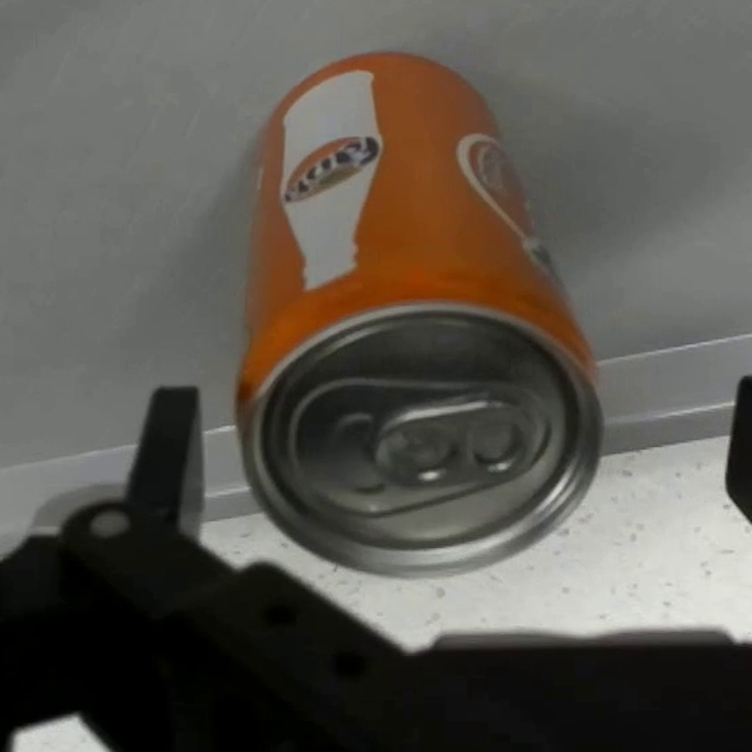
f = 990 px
Q1. What's the range from the camera to the orange soda can at x=416, y=213, in centimeters? Use a full sentence.
A1. From where the picture was taken, the orange soda can at x=416, y=213 is about 15.5 centimeters away.

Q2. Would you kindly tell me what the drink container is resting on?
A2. The can is on a plain grey surface.

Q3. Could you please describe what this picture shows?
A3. An orange soda can with a silver top stands on a plain grey surface, seen from above between the black fingers of a gripper, with a pale speckled floor beyond the surface's edge.

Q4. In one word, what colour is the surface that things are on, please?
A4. Grey

Q5. To grasp the orange soda can at x=416, y=213, what opening width is needed, in centimeters? Use a full sentence.
A5. The real width of the orange soda can at x=416, y=213 is roughly 4.8 centimeters.

